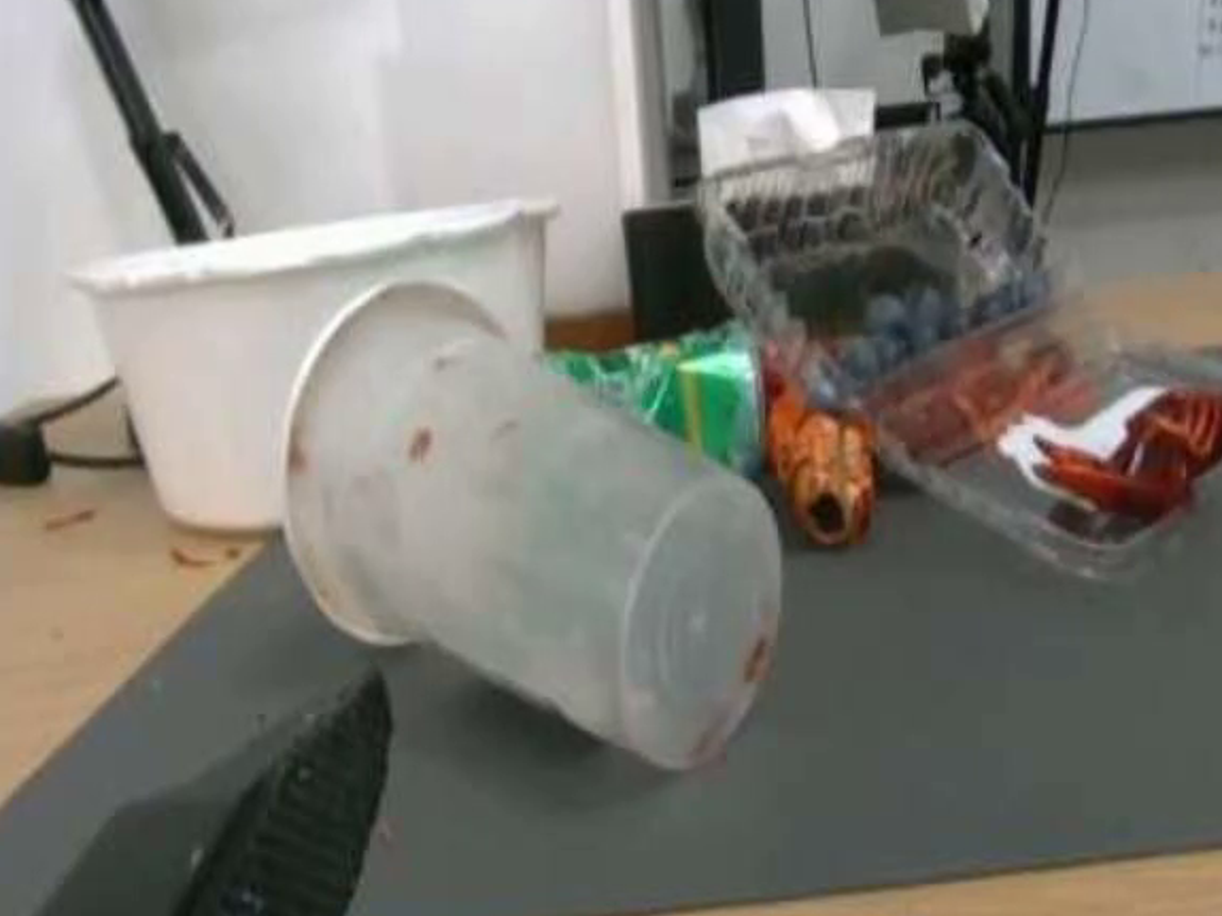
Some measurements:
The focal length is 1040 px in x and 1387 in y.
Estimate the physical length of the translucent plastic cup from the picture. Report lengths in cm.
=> 15.1 centimetres.
